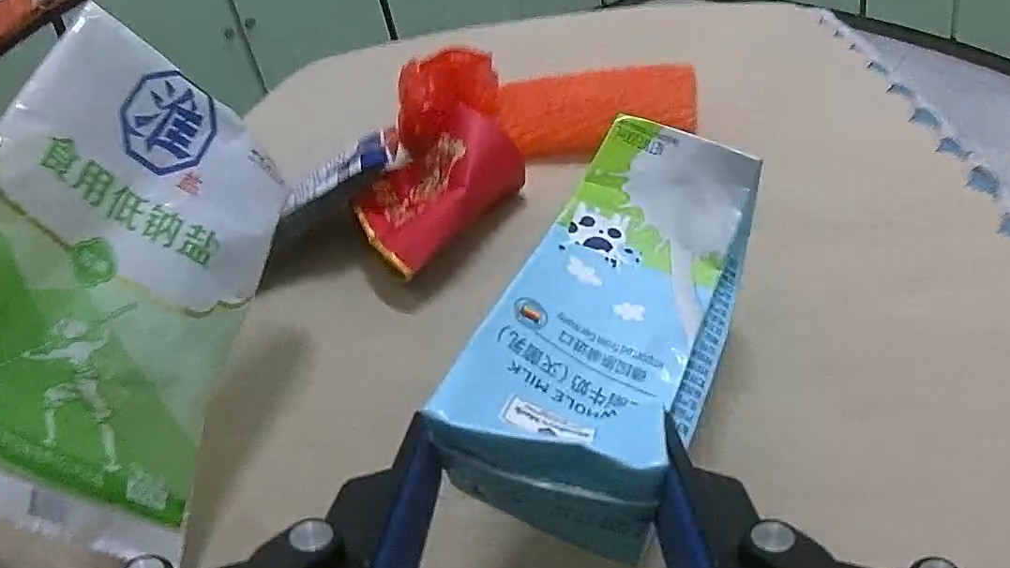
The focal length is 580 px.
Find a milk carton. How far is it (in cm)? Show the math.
Pixel: (616, 313)
Endpoints: (509, 285), (715, 373)
Span in the image = sqrt((715 - 509)**2 + (373 - 285)**2) = 224 px
Real span ~ 5.3 cm
Depth = focal length * real span / span in the image = 580 * 5.3 / 224 = 13.7 cm
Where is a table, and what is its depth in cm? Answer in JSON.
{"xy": [869, 332], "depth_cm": 18.6}
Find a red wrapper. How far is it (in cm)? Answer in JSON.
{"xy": [447, 191], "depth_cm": 24.4}
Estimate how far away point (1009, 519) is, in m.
0.121
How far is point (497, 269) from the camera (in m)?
0.248
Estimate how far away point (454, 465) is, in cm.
10.6
